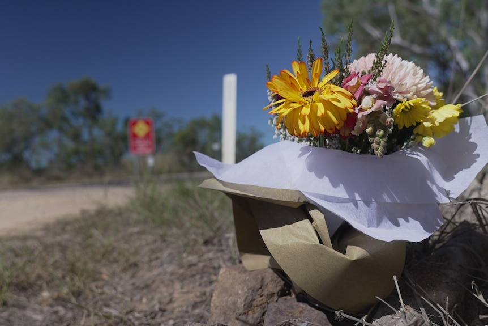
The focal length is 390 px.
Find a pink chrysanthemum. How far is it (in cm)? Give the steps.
Location: (400, 77)
Edge pixels: (355, 60), (434, 95)
Size in the image = sqrt((434 - 355)**2 + (95 - 60)**2) = 86 px
Physical size ~ 9.6 cm
Depth = focal length * physical size / size in the image = 390 * 9.6 / 86 = 43.5 cm
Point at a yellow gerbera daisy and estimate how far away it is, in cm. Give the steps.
Location: (310, 101)
Edge pixels: (268, 81), (346, 117)
Size in the image = sqrt((346 - 268)**2 + (117 - 81)**2) = 86 px
Physical size ~ 8.8 cm
Depth = focal length * physical size / size in the image = 390 * 8.8 / 86 = 39.9 cm
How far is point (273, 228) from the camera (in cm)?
45.1
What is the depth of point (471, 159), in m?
0.455
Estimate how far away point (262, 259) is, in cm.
52.4
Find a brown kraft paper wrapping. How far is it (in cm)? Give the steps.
Location: (311, 246)
Edge pixels: (202, 185), (392, 289)
Size in the image = sqrt((392 - 202)**2 + (289 - 185)**2) = 217 px
Physical size ~ 23.0 cm
Depth = focal length * physical size / size in the image = 390 * 23.0 / 217 = 41.3 cm
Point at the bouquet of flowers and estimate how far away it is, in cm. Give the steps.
Location: (359, 104)
Edge pixels: (269, 97), (461, 111)
Size in the image = sqrt((461 - 269)**2 + (111 - 97)**2) = 193 px
Physical size ~ 20.5 cm
Depth = focal length * physical size / size in the image = 390 * 20.5 / 193 = 41.4 cm
